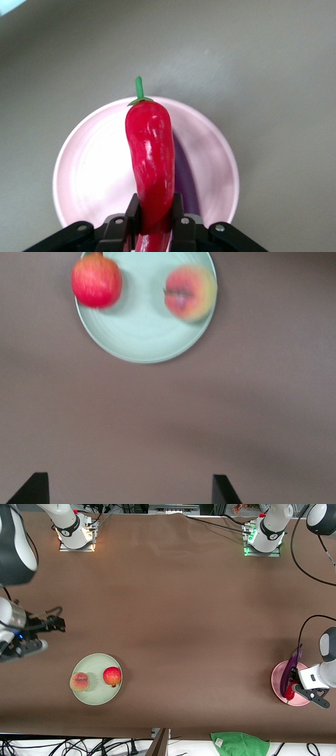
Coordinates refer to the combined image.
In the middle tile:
| TCP correction for the plate seen at (146, 332) (centimeters) | 0.5 right and 10.4 up |
| TCP correction for the peach seen at (190, 292) (centimeters) | 6.9 right and 15.6 up |
| TCP correction for the pomegranate seen at (96, 281) (centimeters) | 6.3 left and 17.0 up |
| forward gap from the jaw tips along the tool axis to the plate seen at (146, 332) (centimeters) | 32.2 |
